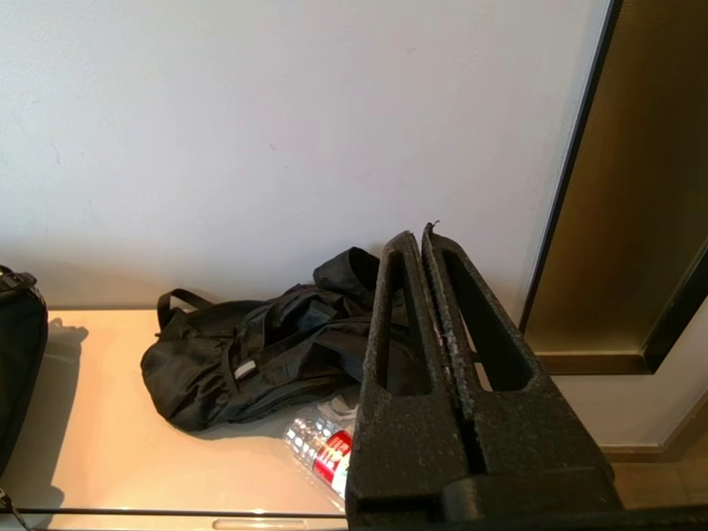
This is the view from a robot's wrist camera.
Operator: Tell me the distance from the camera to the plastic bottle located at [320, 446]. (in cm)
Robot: 59.4
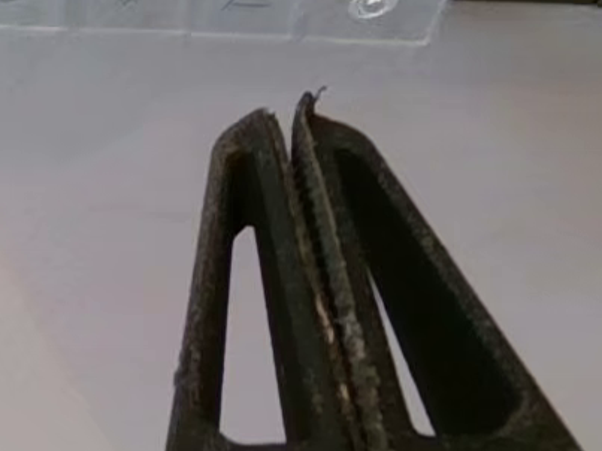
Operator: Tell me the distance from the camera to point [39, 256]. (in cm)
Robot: 18.0
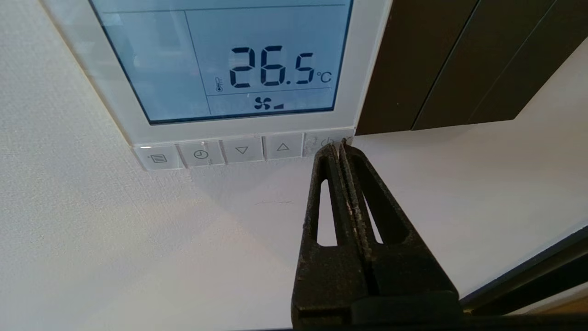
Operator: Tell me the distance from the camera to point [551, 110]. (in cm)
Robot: 15.3
